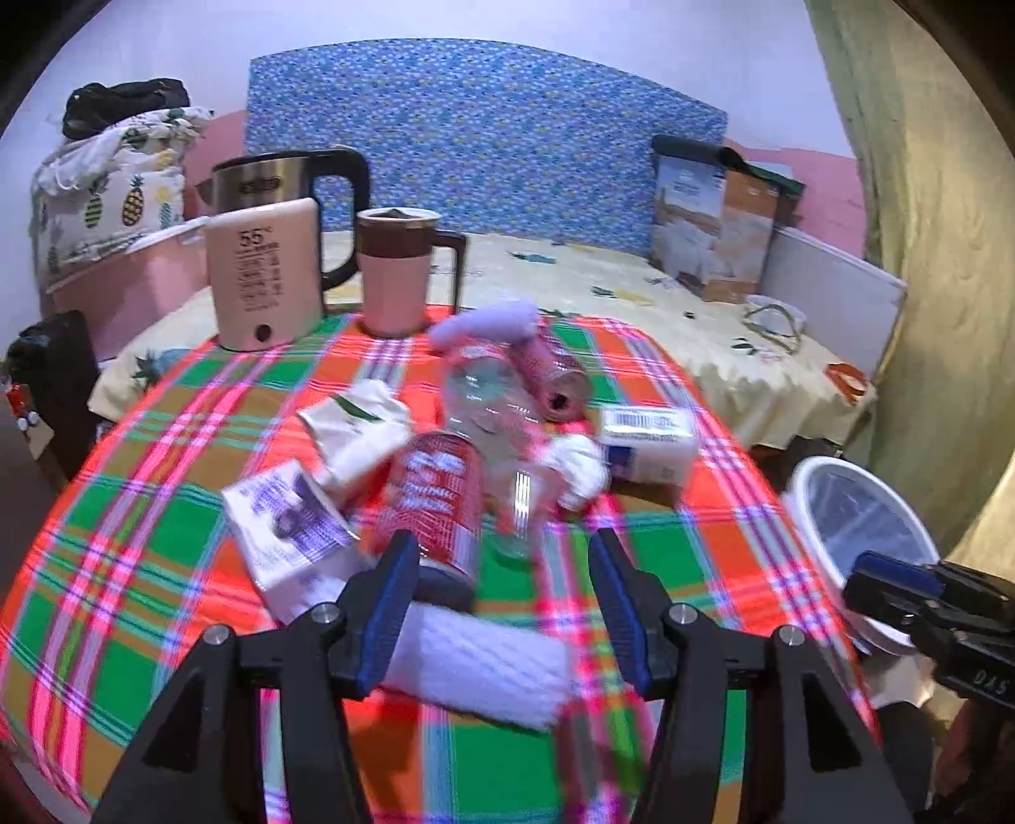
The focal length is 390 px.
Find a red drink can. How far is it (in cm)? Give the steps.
Pixel: (435, 482)
Edge pixels: (378, 516), (481, 522)
Size in pixels = √((481 − 378)² + (522 − 516)²) = 103 px
True size ≈ 4.5 cm
Depth = focal length × true size ÷ size in pixels = 390 × 4.5 ÷ 103 = 17.0 cm
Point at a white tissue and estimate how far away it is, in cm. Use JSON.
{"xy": [576, 456], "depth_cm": 22.2}
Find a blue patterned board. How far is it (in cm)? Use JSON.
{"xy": [509, 138], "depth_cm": 111.8}
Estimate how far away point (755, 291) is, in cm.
120.3
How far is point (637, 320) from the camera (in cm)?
78.6
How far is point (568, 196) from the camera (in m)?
1.29
